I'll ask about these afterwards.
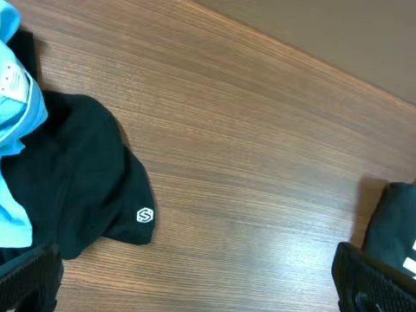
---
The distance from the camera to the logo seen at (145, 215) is 309 millimetres.
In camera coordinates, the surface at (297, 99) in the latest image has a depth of 436 millimetres.
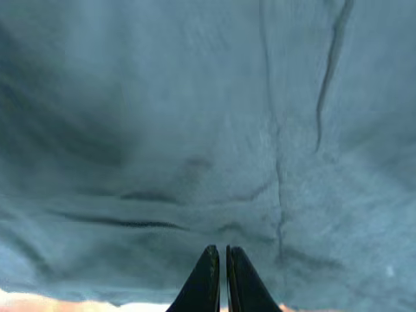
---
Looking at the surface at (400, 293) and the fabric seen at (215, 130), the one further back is the surface at (400, 293).
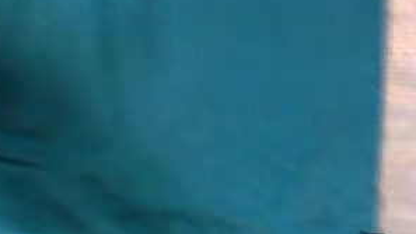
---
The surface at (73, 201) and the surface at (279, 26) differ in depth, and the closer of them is the surface at (279, 26).
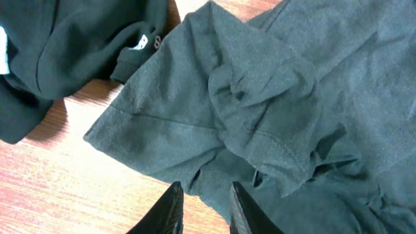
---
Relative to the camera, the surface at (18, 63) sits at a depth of 152 millimetres.
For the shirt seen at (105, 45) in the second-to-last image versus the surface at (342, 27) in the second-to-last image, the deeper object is the shirt seen at (105, 45) in the second-to-last image.
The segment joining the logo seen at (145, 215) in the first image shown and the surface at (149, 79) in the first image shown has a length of 169 millimetres.
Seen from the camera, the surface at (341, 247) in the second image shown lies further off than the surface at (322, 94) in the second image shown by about 63 millimetres.
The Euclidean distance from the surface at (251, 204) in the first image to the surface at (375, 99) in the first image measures 310 millimetres.
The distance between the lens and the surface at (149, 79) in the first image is 353 millimetres.
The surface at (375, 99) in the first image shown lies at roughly 500 millimetres from the camera.
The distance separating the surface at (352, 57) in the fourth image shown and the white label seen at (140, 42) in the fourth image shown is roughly 177 millimetres.
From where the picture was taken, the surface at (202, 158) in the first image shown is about 365 millimetres away.
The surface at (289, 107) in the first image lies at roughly 428 millimetres from the camera.
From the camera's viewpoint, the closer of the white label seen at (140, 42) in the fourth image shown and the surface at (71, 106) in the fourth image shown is the white label seen at (140, 42) in the fourth image shown.
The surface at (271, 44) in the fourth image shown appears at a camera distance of 163 millimetres.
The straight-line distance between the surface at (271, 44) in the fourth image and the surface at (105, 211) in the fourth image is 217 millimetres.
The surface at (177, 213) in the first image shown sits 343 millimetres from the camera.
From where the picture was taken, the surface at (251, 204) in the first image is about 382 millimetres away.
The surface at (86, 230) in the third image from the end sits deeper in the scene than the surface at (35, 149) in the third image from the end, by 46 millimetres.
